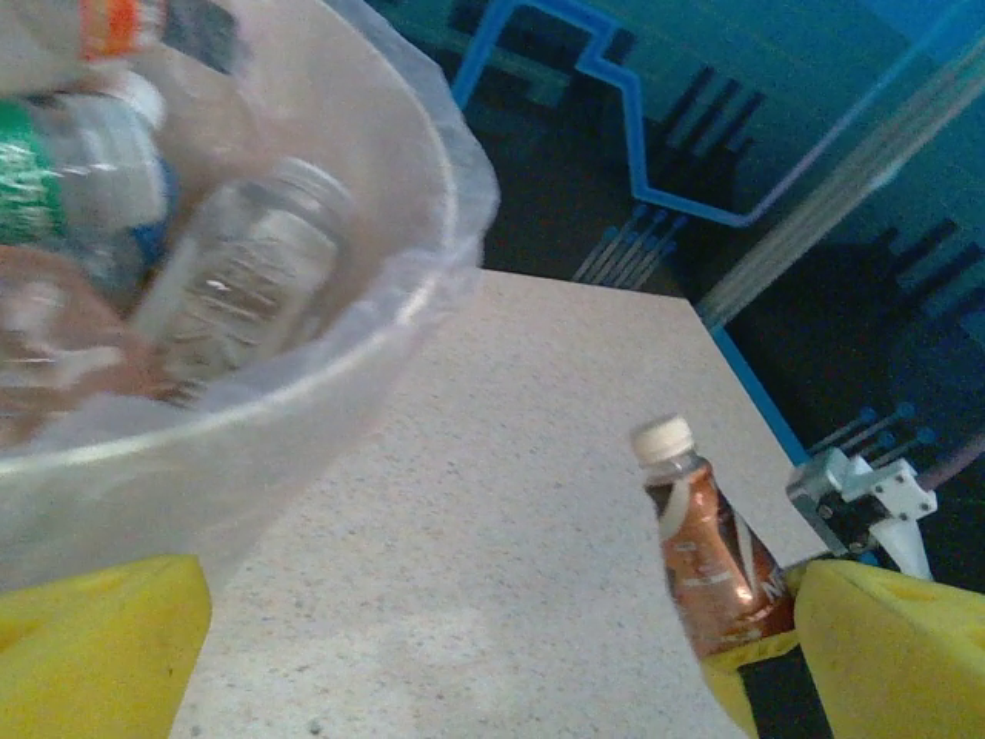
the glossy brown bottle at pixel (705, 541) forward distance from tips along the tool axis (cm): 16.8
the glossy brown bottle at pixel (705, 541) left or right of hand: right
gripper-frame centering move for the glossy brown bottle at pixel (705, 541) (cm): right 10.5, then down 14.6
